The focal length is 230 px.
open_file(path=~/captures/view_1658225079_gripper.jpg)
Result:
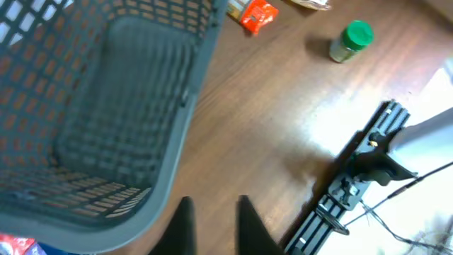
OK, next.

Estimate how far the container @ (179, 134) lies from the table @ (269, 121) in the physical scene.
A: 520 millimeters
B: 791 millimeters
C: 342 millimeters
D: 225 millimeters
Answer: C
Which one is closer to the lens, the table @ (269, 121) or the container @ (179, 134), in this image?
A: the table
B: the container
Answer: B
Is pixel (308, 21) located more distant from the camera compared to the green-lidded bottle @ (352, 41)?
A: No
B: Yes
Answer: B
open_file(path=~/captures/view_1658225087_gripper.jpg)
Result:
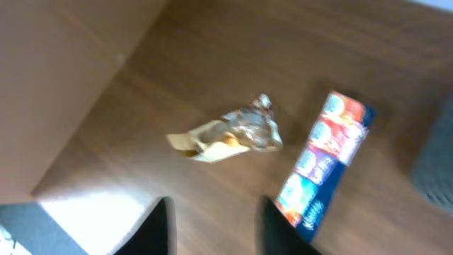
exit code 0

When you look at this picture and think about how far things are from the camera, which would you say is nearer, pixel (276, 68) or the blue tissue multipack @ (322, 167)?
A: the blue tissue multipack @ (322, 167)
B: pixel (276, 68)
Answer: A
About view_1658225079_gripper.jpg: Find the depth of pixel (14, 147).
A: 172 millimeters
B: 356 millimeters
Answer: B
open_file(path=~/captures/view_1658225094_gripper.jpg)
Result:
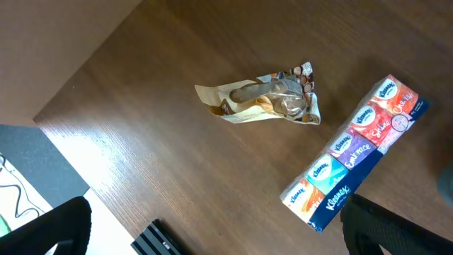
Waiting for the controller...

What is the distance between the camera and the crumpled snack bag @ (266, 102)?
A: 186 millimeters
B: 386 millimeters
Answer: B
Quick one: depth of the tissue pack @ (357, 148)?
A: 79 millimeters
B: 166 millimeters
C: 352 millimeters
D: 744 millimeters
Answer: C
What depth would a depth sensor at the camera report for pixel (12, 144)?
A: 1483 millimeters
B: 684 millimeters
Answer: A
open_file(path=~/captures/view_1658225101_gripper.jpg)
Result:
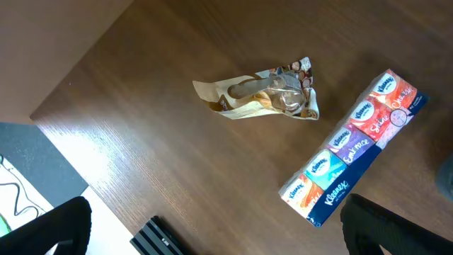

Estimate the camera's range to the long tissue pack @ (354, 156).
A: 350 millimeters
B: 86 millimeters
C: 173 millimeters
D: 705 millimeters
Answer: A
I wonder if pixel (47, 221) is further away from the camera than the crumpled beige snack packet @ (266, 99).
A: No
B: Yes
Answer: A
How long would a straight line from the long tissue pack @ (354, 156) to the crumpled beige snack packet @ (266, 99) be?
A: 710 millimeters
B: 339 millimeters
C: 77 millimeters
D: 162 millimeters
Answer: D
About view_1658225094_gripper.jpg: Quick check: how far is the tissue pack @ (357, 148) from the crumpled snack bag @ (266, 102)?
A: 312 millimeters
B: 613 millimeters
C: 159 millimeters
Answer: C
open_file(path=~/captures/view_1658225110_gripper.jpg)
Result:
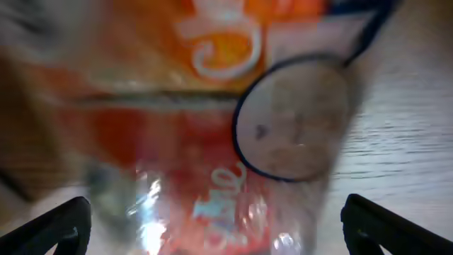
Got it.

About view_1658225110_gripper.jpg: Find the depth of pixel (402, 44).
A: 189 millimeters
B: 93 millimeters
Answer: B
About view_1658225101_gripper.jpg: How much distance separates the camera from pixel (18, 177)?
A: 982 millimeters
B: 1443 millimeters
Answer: B
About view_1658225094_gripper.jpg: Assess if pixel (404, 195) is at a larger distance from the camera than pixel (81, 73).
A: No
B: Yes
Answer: A
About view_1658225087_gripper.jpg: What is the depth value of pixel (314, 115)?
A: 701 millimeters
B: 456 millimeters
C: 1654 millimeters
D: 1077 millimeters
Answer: B
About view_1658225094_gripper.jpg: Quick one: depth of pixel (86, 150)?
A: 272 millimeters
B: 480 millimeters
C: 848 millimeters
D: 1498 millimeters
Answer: B
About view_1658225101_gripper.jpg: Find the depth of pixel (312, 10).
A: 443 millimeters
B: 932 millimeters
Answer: A
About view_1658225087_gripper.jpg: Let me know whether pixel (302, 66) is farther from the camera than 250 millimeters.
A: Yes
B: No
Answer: A
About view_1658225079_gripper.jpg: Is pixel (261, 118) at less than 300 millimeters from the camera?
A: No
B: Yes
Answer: A
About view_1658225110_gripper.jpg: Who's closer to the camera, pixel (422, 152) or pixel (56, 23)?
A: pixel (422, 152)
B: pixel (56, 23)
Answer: B
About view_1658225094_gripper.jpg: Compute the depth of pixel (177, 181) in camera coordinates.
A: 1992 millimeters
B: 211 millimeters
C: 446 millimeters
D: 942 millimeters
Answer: C
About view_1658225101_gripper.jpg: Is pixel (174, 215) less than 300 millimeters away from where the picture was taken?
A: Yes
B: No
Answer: B
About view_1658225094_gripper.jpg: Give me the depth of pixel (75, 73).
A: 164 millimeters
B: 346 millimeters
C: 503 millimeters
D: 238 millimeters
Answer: C
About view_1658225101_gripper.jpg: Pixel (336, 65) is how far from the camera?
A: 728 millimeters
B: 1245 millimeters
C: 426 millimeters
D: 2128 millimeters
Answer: C
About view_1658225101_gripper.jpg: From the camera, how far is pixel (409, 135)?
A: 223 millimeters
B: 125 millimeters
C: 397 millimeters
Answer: C
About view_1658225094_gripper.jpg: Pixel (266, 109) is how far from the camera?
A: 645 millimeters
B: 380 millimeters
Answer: B
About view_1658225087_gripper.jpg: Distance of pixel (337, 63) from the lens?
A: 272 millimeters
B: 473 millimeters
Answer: B
